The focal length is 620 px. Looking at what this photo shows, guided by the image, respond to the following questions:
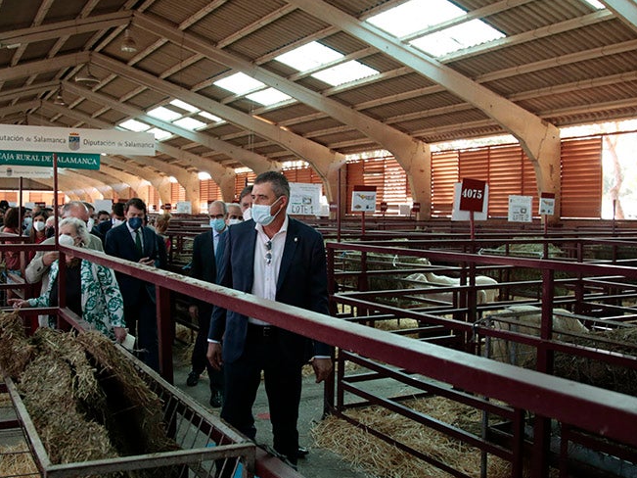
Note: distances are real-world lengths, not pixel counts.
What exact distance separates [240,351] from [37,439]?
4.98 ft

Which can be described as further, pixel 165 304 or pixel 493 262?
pixel 493 262

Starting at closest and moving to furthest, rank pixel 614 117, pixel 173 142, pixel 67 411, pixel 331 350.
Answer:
pixel 67 411 → pixel 331 350 → pixel 614 117 → pixel 173 142

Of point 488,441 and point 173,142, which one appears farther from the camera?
point 173,142

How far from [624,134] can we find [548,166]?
219 cm

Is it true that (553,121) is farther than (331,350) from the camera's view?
Yes

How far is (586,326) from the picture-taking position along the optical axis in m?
6.53

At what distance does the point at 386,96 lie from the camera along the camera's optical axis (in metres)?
20.8

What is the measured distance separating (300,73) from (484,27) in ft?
22.4

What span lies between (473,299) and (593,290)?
3.95 m

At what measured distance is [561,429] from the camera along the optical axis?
411cm

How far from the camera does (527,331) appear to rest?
19.8 ft

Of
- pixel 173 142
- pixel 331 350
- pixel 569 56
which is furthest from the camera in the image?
pixel 173 142

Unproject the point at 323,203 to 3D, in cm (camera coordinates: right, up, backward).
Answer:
(19, 173, -3010)

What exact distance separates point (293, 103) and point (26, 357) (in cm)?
2171

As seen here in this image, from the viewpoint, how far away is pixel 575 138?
1986 centimetres

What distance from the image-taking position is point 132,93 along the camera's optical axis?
89.8ft

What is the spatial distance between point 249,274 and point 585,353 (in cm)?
200

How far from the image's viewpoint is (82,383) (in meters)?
2.13

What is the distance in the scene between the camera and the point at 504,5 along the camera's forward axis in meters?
14.0

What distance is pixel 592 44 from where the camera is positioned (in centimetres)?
1516

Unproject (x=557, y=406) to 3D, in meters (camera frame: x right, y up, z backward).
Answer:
(0.38, -0.27, -1.04)

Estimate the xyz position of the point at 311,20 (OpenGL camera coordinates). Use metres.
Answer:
(-0.20, 5.99, -16.90)
